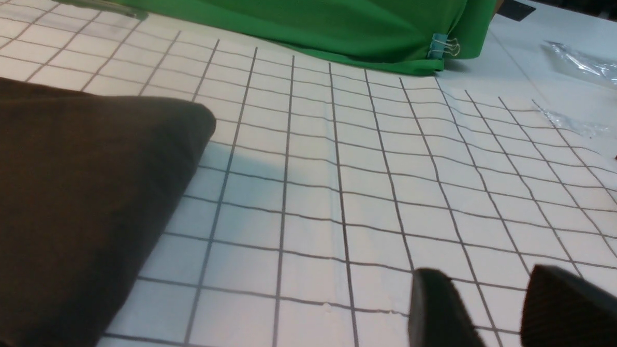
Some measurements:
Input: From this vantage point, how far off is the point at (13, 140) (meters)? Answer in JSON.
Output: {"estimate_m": 0.276}
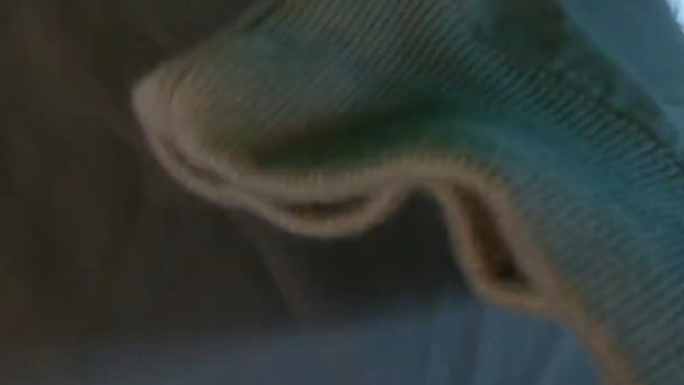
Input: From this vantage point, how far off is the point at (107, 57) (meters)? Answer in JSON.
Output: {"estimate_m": 0.275}
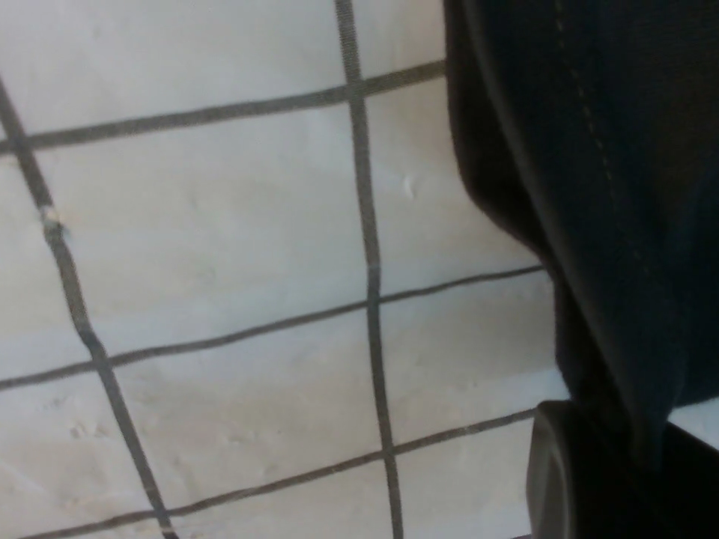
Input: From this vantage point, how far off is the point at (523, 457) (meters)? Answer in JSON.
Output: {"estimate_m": 0.153}
